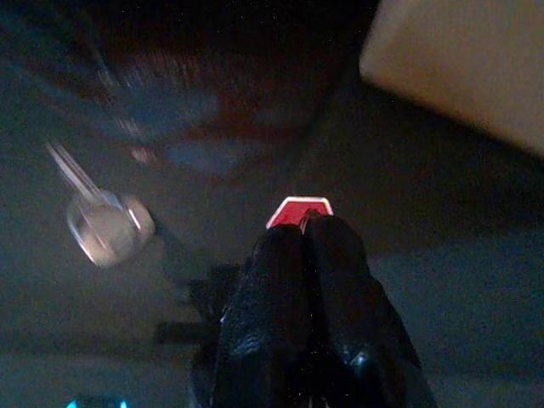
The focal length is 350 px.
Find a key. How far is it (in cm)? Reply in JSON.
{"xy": [101, 224], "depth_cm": 13.9}
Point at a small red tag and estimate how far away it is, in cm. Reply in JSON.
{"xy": [299, 209], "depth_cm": 12.0}
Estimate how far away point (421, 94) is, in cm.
16.8
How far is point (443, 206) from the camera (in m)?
0.16
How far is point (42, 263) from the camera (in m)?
0.14
